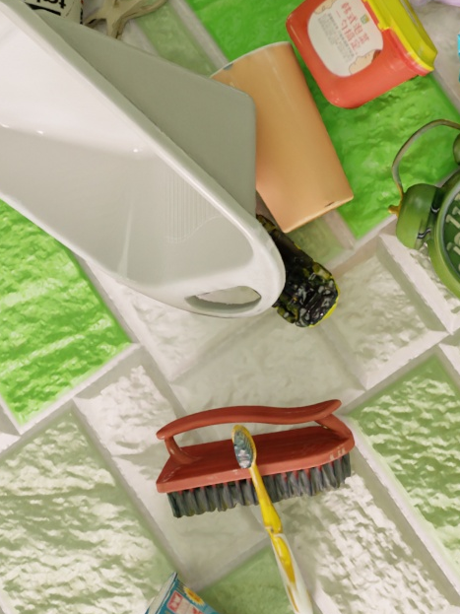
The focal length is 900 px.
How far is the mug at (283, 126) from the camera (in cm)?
66.0
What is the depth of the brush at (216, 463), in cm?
66.9
